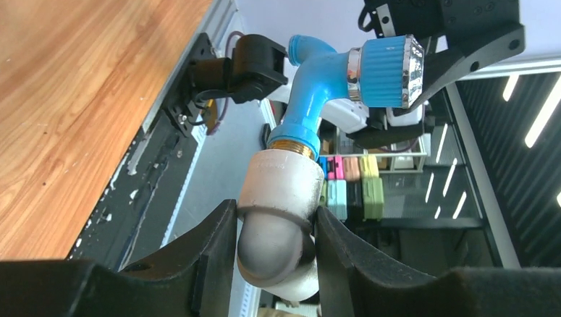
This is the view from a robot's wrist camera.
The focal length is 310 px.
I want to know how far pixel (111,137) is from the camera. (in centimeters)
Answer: About 33.4 cm
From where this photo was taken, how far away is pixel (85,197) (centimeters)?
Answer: About 29.8 cm
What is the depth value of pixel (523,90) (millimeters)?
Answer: About 3443 mm
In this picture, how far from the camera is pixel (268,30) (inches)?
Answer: About 30.1 in
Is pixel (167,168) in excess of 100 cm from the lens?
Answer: Nope
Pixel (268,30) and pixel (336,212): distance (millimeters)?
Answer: About 3600 mm
